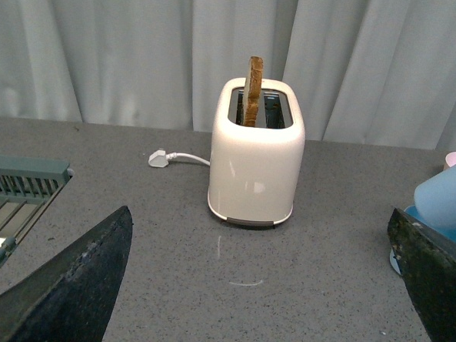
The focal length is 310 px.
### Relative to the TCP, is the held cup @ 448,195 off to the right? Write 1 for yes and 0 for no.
1

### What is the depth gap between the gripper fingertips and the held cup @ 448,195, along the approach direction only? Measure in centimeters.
19.3 cm

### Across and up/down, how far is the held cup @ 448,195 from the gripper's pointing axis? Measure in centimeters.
23.2 cm right / 13.3 cm down

